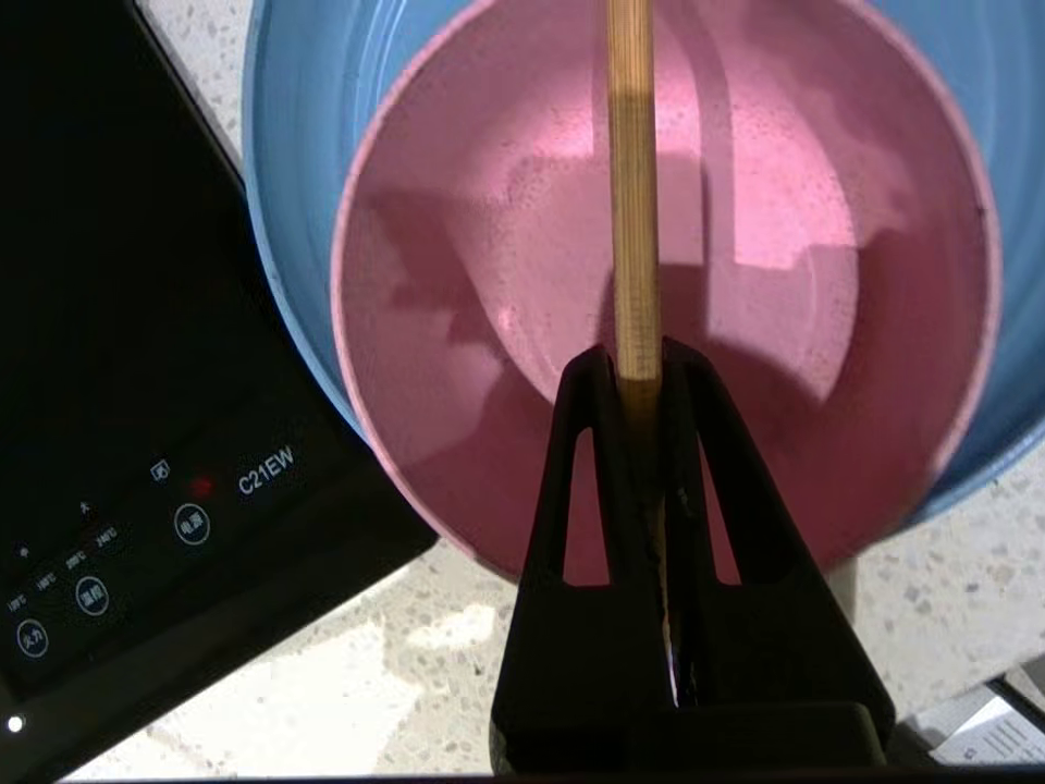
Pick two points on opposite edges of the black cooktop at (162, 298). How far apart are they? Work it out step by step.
Physical size: about 20.0 cm
Edge pixels: (162, 49), (162, 713)
Size in the image = 713 - 49 = 664 px
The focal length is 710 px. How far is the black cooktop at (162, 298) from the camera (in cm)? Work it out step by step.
Distance = focal length * physical size / size in the image = 710 * 20.0 / 664 = 21.4 cm
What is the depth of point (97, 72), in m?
0.208
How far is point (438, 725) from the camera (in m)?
0.203
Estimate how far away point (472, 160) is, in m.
0.156
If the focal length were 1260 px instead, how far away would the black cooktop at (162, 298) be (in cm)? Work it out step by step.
Distance = focal length * physical size / size in the image = 1260 * 20.0 / 664 = 38.0 cm
